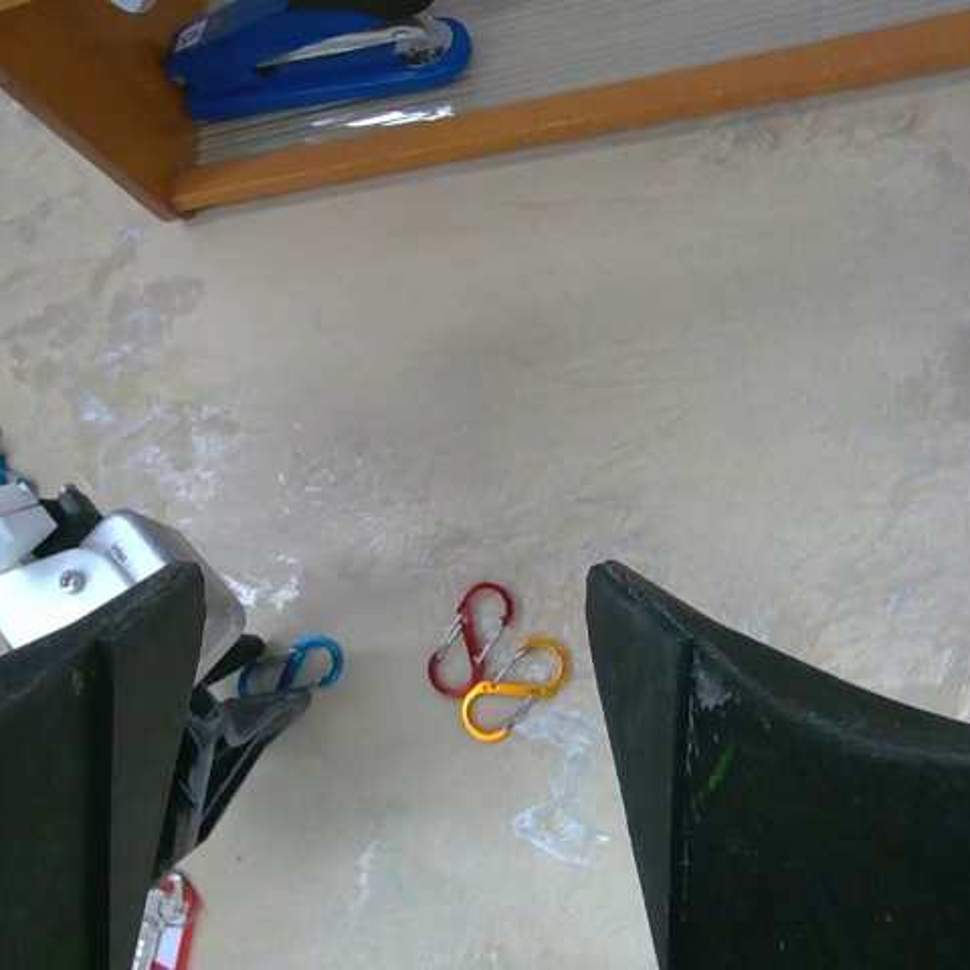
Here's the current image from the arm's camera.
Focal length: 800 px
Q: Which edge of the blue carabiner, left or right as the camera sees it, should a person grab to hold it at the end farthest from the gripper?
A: left
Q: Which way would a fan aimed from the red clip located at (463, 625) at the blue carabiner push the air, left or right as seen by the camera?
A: left
